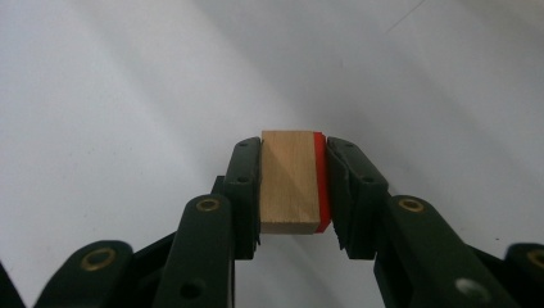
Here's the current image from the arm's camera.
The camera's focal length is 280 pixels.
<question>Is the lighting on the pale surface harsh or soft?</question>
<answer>Soft, with faint shadows</answer>
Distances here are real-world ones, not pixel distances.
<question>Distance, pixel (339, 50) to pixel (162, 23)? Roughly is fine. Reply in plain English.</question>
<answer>The real-world distance between pixel (339, 50) and pixel (162, 23) is approximately 10 centimetres.</answer>
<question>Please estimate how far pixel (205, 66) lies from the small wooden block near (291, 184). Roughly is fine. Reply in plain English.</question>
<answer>distance from pixel (205, 66) to the small wooden block near (291, 184) is roughly 9 centimetres</answer>
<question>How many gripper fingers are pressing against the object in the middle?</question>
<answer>Two gripper fingers are pressing against it.</answer>
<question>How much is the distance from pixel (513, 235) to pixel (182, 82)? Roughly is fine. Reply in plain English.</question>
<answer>Pixel (182, 82) lies at a distance from pixel (513, 235) of about 16 centimetres.</answer>
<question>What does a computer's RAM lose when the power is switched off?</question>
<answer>The data stored in it</answer>
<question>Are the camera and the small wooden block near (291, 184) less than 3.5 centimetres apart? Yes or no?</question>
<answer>no</answer>
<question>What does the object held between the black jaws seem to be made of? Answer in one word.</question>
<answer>Wood</answer>
